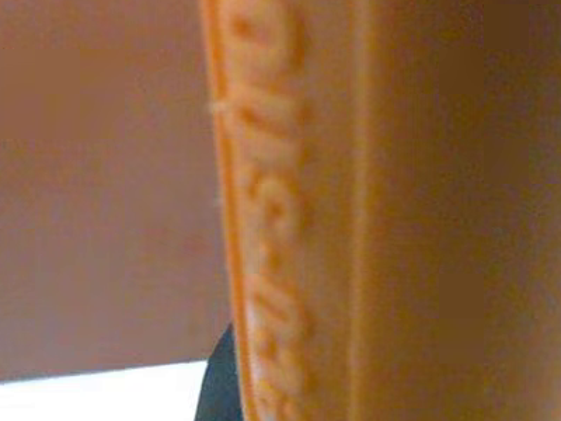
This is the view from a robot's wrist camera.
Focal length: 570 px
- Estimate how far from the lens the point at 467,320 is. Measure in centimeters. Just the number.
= 5.3
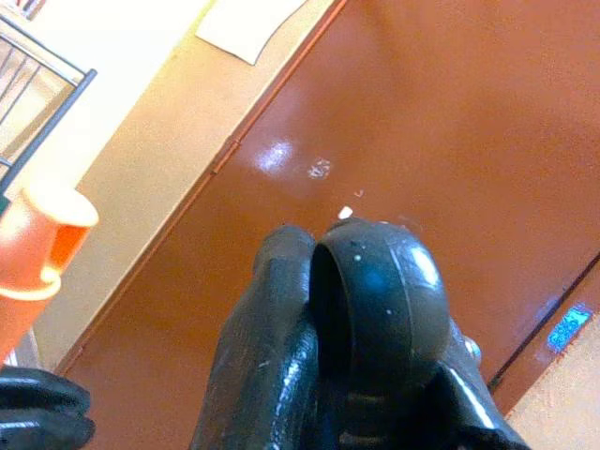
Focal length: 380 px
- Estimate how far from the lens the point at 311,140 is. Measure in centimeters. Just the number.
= 94.0
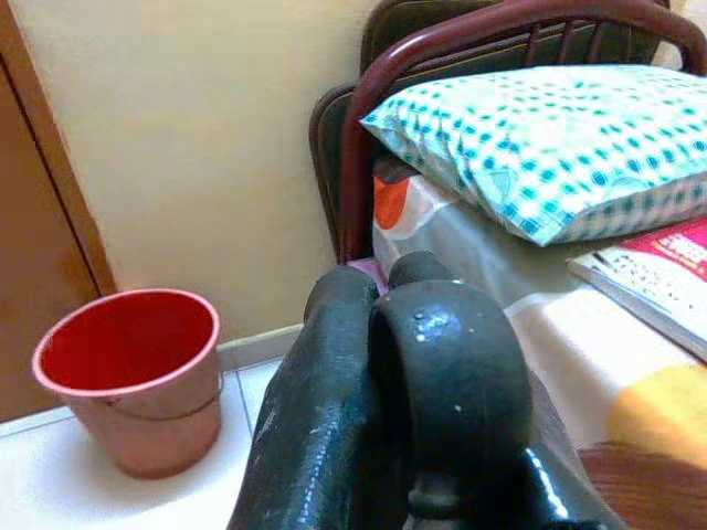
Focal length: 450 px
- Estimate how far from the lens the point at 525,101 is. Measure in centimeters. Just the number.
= 55.6
